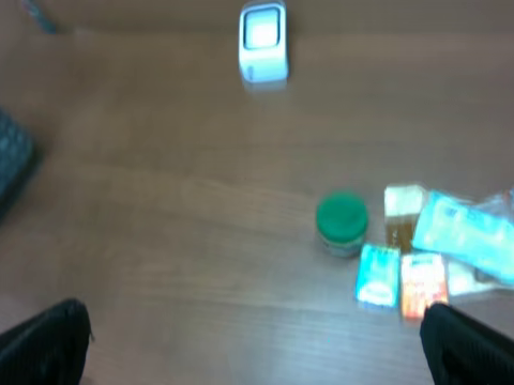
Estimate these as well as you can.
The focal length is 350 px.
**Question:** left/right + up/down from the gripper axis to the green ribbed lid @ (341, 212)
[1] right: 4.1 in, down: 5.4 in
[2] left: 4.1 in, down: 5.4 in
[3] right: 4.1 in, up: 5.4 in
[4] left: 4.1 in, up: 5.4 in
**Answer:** [1]

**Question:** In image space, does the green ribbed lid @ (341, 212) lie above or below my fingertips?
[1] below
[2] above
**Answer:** [2]

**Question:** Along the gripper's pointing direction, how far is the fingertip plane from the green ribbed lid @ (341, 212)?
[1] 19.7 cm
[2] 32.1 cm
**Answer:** [2]

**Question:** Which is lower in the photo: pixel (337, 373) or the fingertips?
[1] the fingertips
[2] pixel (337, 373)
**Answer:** [2]

